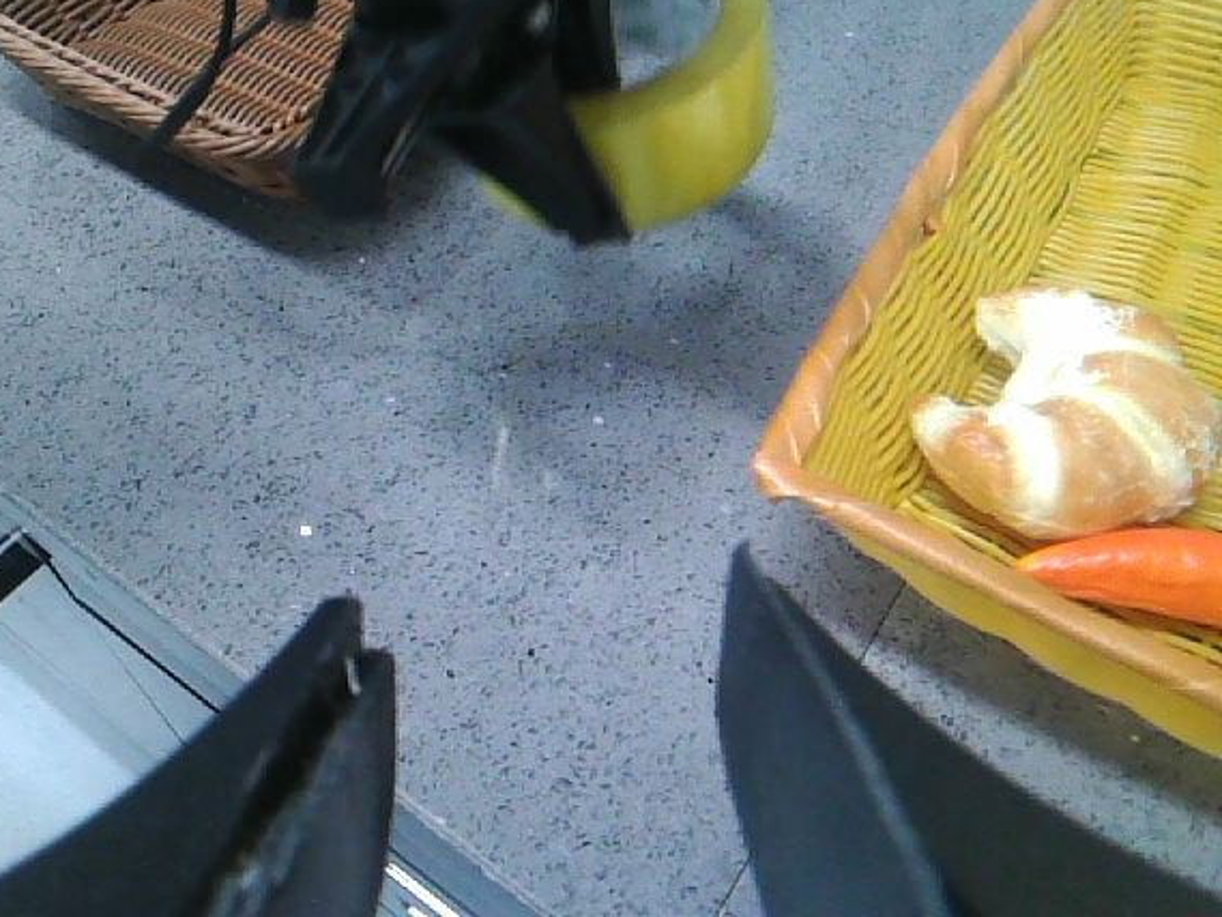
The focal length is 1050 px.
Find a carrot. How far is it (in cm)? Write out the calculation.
Location: (1137, 574)
Endpoints: (1116, 606), (1133, 526)
Apparent size = sqrt((1133 - 1116)^2 + (606 - 526)^2) = 82 px
Real size: about 2.4 cm
Depth = focal length * real size / apparent size = 1050 * 2.4 / 82 = 30.7 cm
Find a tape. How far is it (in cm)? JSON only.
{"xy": [696, 67], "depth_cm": 31.9}
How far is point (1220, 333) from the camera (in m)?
0.405
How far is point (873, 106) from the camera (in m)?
0.514
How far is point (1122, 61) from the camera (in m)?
0.489
